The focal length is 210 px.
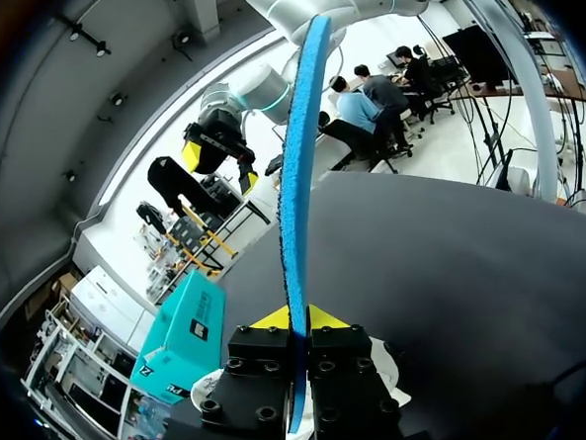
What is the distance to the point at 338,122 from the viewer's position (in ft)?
5.872

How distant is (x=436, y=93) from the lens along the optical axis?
2153mm

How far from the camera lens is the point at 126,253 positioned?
285.0 centimetres

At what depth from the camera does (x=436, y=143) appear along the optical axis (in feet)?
6.172

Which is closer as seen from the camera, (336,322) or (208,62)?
(336,322)

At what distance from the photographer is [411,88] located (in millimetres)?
2255

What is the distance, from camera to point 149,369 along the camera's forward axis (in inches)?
12.78

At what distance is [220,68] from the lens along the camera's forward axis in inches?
92.42

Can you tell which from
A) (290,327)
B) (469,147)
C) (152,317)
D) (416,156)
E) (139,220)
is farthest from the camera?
(139,220)

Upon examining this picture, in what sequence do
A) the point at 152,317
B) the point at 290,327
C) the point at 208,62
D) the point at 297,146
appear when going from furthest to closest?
the point at 152,317 → the point at 208,62 → the point at 290,327 → the point at 297,146

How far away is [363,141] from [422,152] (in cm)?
72.6

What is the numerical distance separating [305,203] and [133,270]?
13.096ft

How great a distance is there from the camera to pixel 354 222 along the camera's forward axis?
0.504m

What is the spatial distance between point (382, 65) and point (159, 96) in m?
3.905

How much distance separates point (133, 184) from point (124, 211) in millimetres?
520

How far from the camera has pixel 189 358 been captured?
0.355 m

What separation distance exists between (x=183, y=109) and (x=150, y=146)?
78.9 cm

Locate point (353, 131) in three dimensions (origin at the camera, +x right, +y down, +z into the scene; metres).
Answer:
(0.594, -0.894, 1.896)

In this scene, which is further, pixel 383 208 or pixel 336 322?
pixel 383 208

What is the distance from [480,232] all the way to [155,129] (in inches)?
134.92

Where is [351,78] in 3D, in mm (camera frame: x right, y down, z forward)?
(983, -2472, 2929)

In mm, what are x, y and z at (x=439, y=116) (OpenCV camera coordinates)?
(2195, -1608, 2307)

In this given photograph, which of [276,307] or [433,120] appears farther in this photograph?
[433,120]
